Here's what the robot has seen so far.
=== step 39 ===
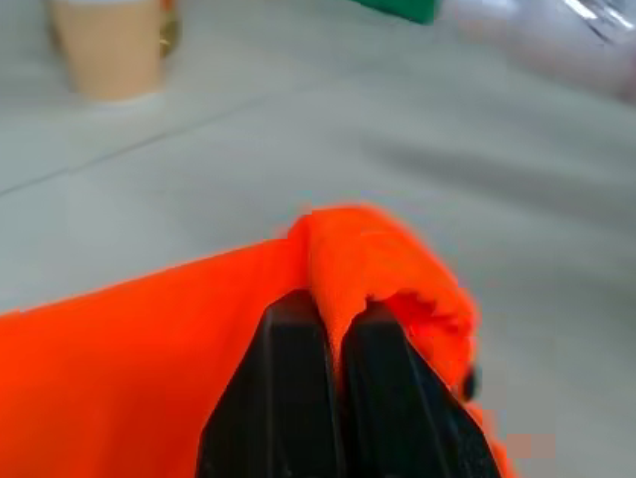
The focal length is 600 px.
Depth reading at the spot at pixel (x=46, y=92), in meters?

0.394 meters

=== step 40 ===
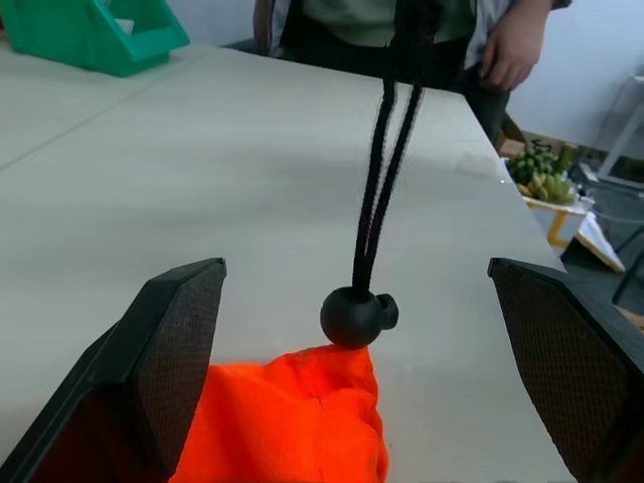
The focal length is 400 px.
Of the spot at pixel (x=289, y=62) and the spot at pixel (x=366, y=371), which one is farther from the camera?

The spot at pixel (x=289, y=62)

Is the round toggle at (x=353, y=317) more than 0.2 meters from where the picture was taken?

Nope

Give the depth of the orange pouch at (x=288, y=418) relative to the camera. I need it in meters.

0.104 meters

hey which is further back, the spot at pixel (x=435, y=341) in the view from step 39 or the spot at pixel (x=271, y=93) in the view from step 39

The spot at pixel (x=271, y=93) in the view from step 39

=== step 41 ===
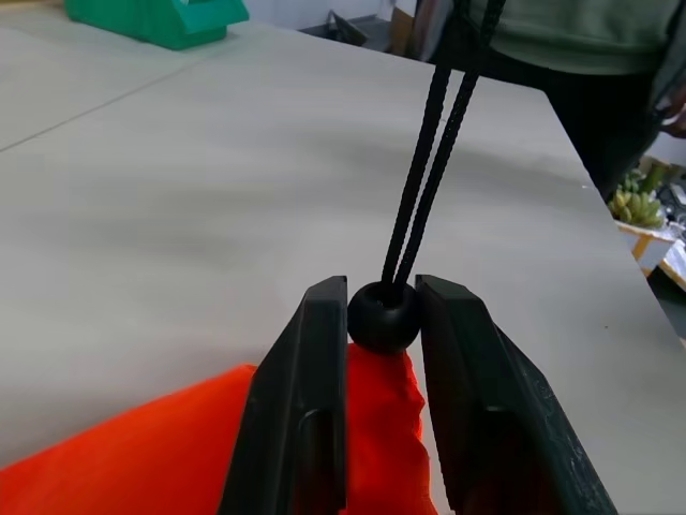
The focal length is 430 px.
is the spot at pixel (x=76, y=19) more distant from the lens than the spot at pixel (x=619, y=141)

Nope

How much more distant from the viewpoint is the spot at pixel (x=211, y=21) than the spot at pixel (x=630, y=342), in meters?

0.258 meters

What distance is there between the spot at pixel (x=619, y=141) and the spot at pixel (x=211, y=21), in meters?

0.713 meters

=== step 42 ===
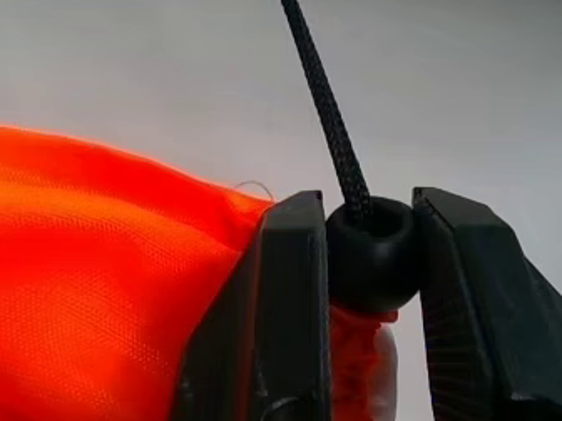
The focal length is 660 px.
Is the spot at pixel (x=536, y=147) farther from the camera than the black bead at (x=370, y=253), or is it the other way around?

The spot at pixel (x=536, y=147)

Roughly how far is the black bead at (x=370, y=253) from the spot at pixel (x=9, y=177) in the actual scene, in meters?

0.084 meters

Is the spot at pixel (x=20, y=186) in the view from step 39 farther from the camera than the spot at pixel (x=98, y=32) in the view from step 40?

Nope

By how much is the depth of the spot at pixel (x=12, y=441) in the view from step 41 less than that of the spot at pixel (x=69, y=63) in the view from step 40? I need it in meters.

0.324 meters

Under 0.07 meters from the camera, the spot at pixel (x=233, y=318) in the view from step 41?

Nope

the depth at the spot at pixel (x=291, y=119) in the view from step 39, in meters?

0.385 meters

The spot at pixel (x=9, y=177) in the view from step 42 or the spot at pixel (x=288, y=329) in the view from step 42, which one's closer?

The spot at pixel (x=288, y=329) in the view from step 42

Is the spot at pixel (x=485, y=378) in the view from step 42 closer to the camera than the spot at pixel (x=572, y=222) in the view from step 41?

Yep

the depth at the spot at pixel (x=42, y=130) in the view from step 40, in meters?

0.317 meters

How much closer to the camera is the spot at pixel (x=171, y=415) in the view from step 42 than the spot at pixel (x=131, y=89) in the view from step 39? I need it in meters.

0.318 meters

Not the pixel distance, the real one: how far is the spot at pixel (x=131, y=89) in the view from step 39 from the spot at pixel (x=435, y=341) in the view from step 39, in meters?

0.334 meters

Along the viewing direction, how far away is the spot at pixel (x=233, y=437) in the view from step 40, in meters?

0.105 meters

